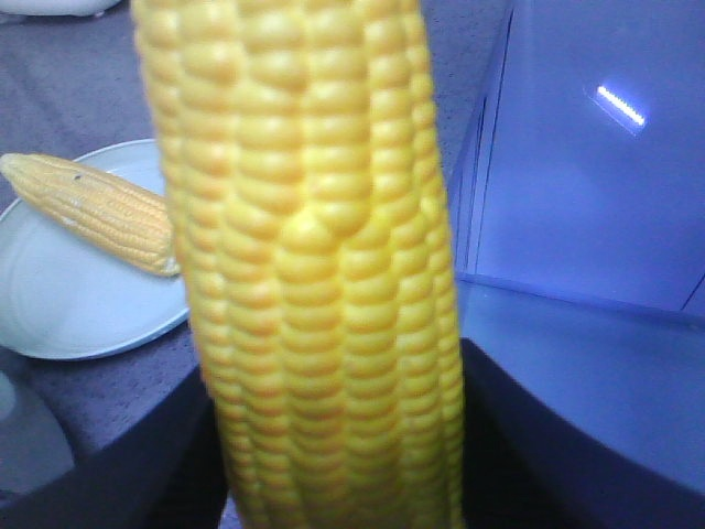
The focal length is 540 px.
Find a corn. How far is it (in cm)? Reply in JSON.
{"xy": [294, 112], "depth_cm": 7.0}
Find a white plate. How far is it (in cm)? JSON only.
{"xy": [74, 303], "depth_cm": 39.5}
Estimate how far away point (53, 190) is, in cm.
41.2
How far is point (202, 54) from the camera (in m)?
0.069
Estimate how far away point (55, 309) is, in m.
0.392
